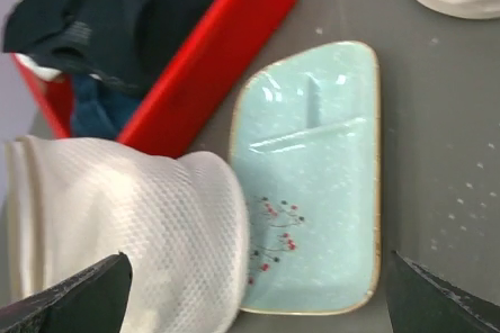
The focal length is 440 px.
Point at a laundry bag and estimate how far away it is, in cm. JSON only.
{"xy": [89, 199], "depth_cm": 28.3}
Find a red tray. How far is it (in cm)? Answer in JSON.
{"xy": [251, 6], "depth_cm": 40.2}
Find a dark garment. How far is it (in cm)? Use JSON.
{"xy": [112, 19], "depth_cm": 40.7}
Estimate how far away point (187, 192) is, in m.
0.305
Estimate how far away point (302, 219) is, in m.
0.350
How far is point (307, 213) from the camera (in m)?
0.349
